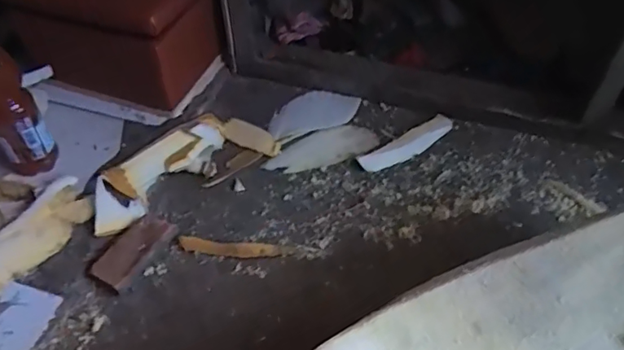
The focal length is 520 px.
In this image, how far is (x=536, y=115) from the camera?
829mm

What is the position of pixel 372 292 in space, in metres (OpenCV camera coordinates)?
(0.075, 0.146, 0.649)

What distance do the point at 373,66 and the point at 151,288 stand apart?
526mm

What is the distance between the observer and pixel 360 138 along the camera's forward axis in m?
0.83

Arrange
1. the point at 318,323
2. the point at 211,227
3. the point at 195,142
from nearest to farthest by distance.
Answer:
1. the point at 318,323
2. the point at 211,227
3. the point at 195,142

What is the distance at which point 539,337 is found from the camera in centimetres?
49.8

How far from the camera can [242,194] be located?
761 mm

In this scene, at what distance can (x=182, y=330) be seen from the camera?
632 millimetres

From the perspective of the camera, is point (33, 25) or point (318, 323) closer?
point (318, 323)

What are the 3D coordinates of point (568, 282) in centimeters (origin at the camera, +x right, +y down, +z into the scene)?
(25.5, 10.7, 52.0)

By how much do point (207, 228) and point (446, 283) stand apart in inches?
13.19

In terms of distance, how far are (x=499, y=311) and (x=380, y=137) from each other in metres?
0.39

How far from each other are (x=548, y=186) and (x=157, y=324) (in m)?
0.58

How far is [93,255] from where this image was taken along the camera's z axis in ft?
2.21

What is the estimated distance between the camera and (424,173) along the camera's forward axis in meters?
0.79

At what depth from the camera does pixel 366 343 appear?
48.7cm

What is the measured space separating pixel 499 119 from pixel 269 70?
405mm

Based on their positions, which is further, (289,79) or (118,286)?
(289,79)

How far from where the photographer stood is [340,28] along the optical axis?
931 mm

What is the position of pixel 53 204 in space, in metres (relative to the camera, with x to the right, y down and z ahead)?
(-0.351, 0.040, 0.710)

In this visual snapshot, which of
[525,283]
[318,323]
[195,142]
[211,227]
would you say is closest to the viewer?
[525,283]

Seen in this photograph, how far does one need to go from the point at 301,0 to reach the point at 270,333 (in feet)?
1.98

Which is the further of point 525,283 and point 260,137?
point 260,137
